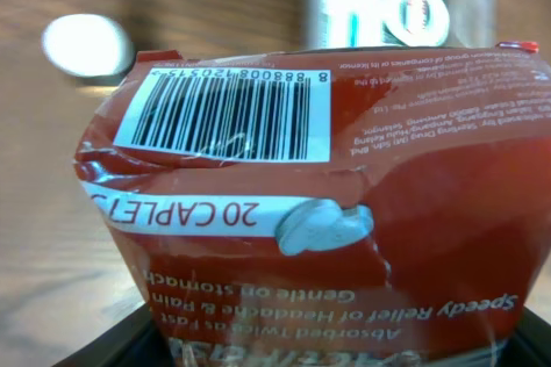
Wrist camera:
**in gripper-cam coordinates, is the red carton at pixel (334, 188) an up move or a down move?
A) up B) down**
A

